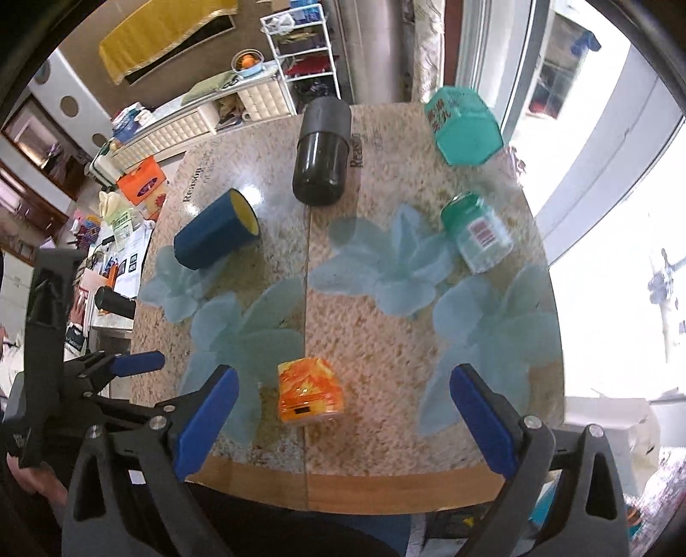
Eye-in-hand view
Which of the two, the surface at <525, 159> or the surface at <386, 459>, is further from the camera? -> the surface at <525, 159>
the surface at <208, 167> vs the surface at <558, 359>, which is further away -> the surface at <208, 167>
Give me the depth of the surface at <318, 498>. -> 23.6 cm
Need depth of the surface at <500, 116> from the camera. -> 74.9 cm
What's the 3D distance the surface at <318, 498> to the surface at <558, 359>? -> 33.5 cm
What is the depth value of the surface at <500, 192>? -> 32.0 cm
